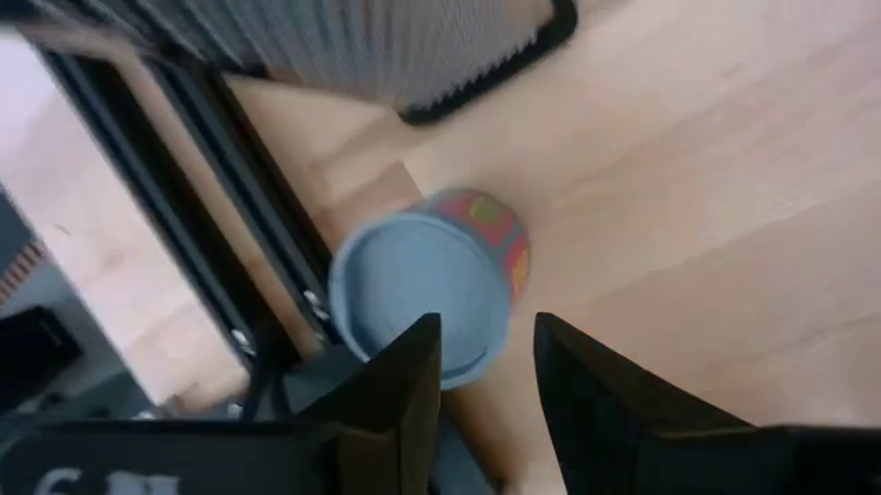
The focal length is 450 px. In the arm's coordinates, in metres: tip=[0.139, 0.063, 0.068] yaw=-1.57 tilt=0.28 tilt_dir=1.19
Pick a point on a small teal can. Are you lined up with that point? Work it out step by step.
Small teal can: at (435, 260)
Where the gripper would land: (504, 286)
Error right in the picture ≈ -0.023 m
Error up in the picture ≈ 0.007 m
Picture right, in the arm's axes = (cos(yaw), sin(yaw)) = (cos(-1.57), sin(-1.57)) = (0.001, -1.000)
Picture up, in the arm's axes = (-sin(yaw), cos(yaw)) = (1.000, 0.001)
Move = error right × picture right + error up × picture up = -0.023 × (0.001, -1.000) + 0.007 × (1.000, 0.001) = (0.007, 0.023) m
New position = tip + move = (0.139, 0.063) + (0.007, 0.023) = (0.146, 0.086) m
Length of the move = √(0.007² + 0.023²) = 0.024 m
Lined up (within 0.02 m)? 0.024 ≥ 0.02, so no
